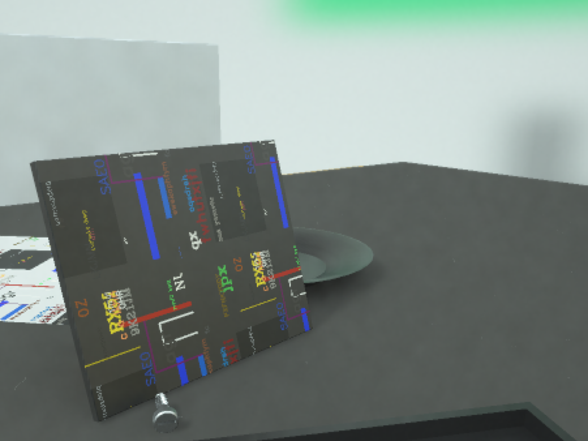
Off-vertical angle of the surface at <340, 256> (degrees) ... 69
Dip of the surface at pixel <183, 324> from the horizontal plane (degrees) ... 73
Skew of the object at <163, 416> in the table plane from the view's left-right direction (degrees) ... 71
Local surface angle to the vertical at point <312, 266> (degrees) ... 90
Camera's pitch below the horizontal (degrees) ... 13
